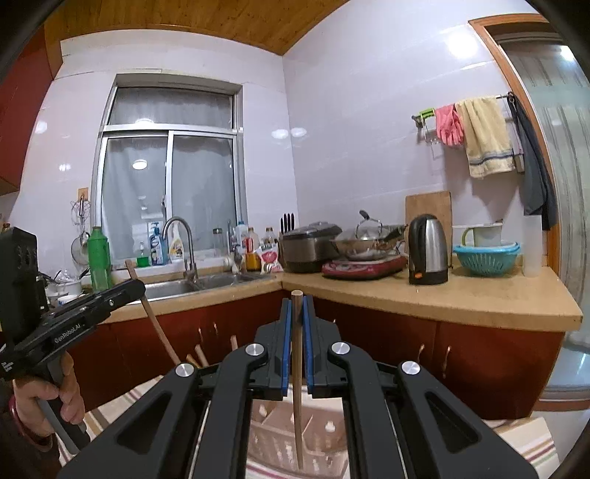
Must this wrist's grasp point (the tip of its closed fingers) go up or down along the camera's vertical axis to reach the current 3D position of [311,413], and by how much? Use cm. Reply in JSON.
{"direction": "down", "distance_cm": 20.8}

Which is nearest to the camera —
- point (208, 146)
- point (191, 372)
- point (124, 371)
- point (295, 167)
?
point (191, 372)

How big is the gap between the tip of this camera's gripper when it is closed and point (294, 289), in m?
0.848

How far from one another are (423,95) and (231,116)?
152.9 centimetres

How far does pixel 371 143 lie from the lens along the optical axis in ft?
3.896

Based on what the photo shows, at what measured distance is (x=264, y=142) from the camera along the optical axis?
5.425 ft

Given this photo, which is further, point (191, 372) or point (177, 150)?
point (177, 150)

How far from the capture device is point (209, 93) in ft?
5.066

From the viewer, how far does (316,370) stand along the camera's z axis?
0.071 metres

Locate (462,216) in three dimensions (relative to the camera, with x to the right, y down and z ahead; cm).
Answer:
(77.0, -14.8, 83.4)

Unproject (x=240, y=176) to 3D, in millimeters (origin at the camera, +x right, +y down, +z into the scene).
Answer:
(-423, -545, 1608)

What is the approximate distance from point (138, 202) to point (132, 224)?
15.5 cm

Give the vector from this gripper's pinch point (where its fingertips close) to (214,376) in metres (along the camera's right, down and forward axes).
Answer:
(-0.031, 0.010, -0.060)

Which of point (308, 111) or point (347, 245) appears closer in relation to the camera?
point (347, 245)

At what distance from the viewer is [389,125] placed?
3.494 feet

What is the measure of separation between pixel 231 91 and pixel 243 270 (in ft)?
5.046

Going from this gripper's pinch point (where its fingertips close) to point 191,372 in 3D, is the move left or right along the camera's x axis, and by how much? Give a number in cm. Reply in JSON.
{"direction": "left", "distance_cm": 3.7}

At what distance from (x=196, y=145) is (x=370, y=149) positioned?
1255mm

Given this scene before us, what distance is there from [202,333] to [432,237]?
90.9 centimetres

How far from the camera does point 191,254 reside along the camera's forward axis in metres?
1.203

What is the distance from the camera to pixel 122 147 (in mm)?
1141

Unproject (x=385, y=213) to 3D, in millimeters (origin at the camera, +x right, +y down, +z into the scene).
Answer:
(499, -195, 1190)

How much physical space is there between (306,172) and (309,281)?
41.02 inches

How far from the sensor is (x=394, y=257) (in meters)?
0.907

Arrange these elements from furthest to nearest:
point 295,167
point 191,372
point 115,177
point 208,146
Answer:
point 295,167
point 208,146
point 115,177
point 191,372

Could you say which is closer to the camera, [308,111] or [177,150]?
[177,150]

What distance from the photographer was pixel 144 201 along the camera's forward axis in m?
1.273
